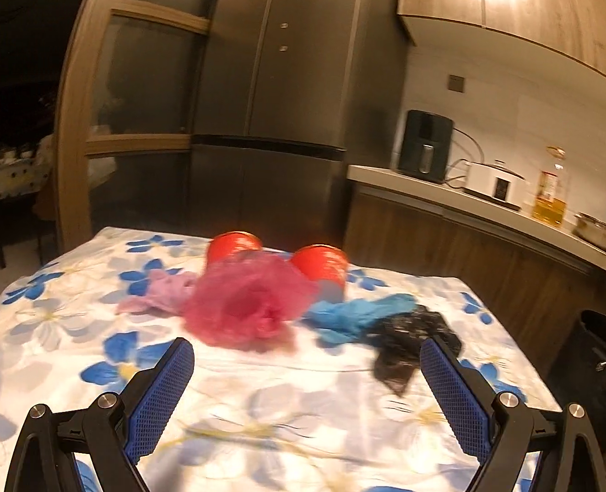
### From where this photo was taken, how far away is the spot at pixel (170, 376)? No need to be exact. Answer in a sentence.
The distance between the camera and the spot at pixel (170, 376) comes out to 8 cm.

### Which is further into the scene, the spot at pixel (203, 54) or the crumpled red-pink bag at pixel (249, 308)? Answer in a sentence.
Comparing the crumpled red-pink bag at pixel (249, 308) and the spot at pixel (203, 54), the more distant object is the spot at pixel (203, 54).

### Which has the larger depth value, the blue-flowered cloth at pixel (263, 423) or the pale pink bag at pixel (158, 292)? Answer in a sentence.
From the camera's viewpoint, the farther of the blue-flowered cloth at pixel (263, 423) and the pale pink bag at pixel (158, 292) is the pale pink bag.

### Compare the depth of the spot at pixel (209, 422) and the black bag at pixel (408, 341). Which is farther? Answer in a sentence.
Between the spot at pixel (209, 422) and the black bag at pixel (408, 341), the greater distance from the camera belongs to the black bag at pixel (408, 341).

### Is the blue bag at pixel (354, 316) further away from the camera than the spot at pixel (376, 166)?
no

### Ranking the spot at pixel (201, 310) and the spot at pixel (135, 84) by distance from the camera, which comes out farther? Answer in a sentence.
Measured from the camera, the farther of the spot at pixel (201, 310) and the spot at pixel (135, 84) is the spot at pixel (135, 84).

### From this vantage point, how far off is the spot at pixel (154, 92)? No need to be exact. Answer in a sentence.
Seen from the camera, the spot at pixel (154, 92) lies at a depth of 98 cm.

